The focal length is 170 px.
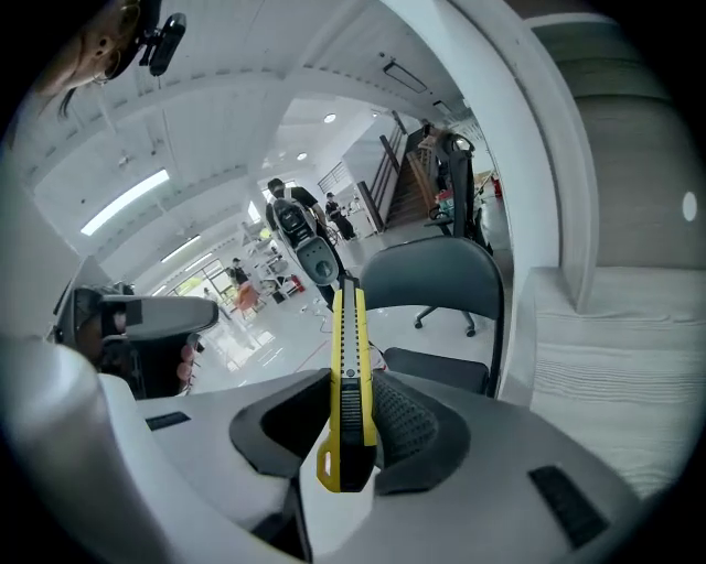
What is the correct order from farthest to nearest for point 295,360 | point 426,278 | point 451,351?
point 295,360
point 451,351
point 426,278

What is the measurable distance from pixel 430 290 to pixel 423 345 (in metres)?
0.814

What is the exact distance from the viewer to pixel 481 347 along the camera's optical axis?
814 mm

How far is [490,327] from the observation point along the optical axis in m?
0.876

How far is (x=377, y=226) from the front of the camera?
4.057 m

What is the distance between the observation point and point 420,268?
42.2 centimetres

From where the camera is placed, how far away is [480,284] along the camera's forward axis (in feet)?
1.019

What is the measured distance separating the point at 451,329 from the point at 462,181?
90.6cm

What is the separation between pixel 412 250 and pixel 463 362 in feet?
1.289

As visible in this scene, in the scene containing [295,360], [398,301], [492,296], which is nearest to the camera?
[492,296]

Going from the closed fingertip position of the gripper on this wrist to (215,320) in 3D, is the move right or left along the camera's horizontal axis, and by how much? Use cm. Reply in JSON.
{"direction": "left", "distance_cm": 11.4}

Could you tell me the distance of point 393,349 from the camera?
637 mm

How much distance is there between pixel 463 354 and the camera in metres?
0.846

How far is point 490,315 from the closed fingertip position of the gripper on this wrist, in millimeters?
364

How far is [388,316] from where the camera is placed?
59.98 inches

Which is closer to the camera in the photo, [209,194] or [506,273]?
[506,273]

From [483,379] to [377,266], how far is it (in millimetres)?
472

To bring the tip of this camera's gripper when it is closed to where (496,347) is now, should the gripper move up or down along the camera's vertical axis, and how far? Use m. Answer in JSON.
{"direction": "down", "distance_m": 0.083}

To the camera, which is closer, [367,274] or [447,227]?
[367,274]

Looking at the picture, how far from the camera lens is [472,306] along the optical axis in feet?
1.093

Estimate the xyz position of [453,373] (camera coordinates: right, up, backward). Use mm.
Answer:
(310, -273, -430)

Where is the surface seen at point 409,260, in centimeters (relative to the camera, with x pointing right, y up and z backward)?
(15.7, 6.9, -44.3)

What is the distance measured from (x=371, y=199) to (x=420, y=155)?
1.540 metres

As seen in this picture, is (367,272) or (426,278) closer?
(426,278)

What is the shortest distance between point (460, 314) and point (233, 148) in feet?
11.909

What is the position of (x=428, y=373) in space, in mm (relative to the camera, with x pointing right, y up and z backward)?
(245, -288, -475)

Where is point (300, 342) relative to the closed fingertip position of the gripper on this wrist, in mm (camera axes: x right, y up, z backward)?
(-652, -661, -1872)
